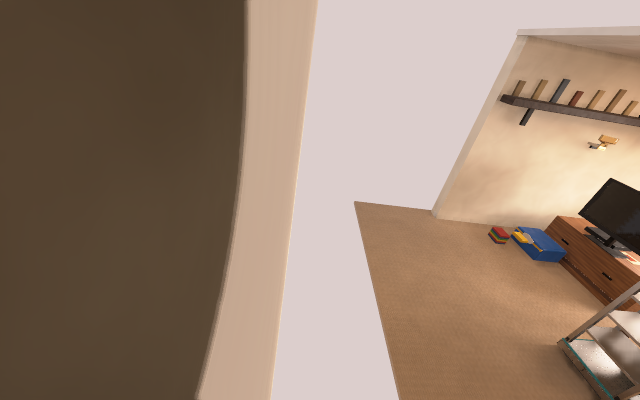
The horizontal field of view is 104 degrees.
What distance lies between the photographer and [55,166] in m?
0.15

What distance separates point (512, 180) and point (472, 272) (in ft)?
5.61

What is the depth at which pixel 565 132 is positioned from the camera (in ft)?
11.46

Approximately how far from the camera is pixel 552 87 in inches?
124.57

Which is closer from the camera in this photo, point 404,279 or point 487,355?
point 487,355

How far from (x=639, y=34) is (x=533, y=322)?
277.6 cm

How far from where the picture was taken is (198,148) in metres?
0.35

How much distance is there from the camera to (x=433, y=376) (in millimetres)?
2172

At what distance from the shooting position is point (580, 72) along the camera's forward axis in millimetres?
3074

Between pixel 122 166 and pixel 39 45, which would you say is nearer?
pixel 39 45

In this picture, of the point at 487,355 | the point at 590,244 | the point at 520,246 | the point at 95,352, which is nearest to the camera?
the point at 95,352

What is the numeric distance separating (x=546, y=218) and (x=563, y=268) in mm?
1007

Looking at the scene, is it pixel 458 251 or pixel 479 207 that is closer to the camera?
pixel 458 251

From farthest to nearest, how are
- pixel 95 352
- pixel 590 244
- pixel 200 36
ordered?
pixel 590 244 > pixel 200 36 > pixel 95 352

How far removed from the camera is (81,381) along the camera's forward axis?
0.19m

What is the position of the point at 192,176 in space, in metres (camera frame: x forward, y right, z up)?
(0.345, -0.176, 0.033)

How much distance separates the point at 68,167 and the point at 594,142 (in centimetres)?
540.4

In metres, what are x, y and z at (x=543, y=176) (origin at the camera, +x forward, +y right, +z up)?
(3.879, 3.475, 0.365)

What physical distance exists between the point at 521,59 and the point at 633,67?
142.9cm

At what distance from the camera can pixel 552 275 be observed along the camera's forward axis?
3.53 meters

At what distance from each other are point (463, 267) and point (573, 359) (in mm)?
1261

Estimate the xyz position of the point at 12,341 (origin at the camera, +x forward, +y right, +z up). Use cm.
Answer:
(13.7, -16.9, -7.8)

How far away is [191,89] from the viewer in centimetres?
31.2
